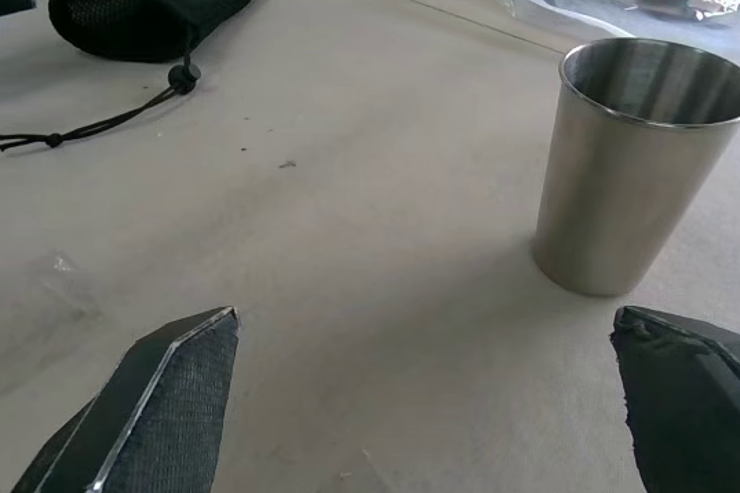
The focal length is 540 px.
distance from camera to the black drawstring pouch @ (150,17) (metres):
0.34
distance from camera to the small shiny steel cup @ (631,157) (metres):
0.16
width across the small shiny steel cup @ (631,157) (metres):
0.05
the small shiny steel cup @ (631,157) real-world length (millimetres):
90
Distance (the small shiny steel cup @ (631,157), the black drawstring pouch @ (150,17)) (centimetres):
30
